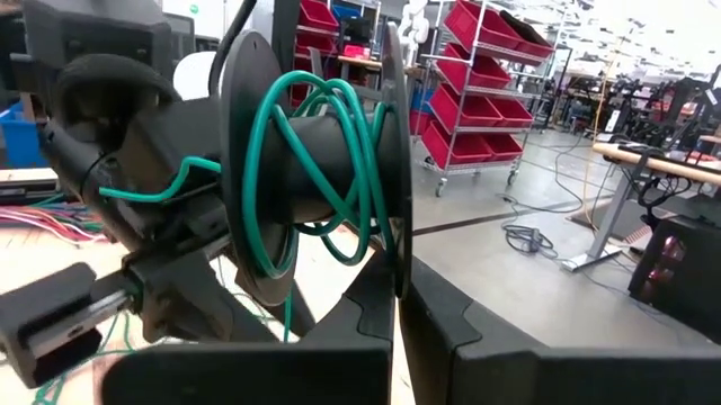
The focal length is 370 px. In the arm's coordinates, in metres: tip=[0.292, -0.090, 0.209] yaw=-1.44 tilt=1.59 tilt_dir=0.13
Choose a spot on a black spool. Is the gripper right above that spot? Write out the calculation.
Black spool: at (295, 191)
Spot straight below the gripper: (397, 266)
Offset right in the picture ≈ -0.034 m
Offset up in the picture ≈ 0.013 m
Picture right, in the arm's axes = (cos(yaw), sin(yaw)) = (cos(-1.44), sin(-1.44)) = (0.130, -0.991)
Picture up, in the arm's axes = (-sin(yaw), cos(yaw)) = (0.991, 0.130)
Move = offset right × picture right + offset up × picture up = -0.034 × (0.130, -0.991) + 0.013 × (0.991, 0.130) = (0.008, 0.035) m
New position = tip + move = (0.292, -0.090) + (0.008, 0.035) = (0.300, -0.055) m
Length of the move = √(0.008² + 0.035²) = 0.036 m
Lined up (within 0.02 m)? 0.036 ≥ 0.02, so no
